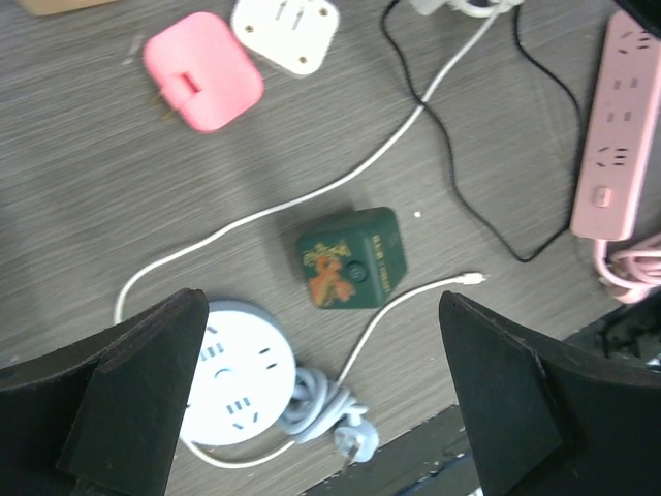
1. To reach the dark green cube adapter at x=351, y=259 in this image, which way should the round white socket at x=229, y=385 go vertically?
Up.
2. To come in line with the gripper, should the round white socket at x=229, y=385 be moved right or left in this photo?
Right.
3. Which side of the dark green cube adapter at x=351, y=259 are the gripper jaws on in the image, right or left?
Left.
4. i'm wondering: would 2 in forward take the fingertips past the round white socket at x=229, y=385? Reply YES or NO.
YES.
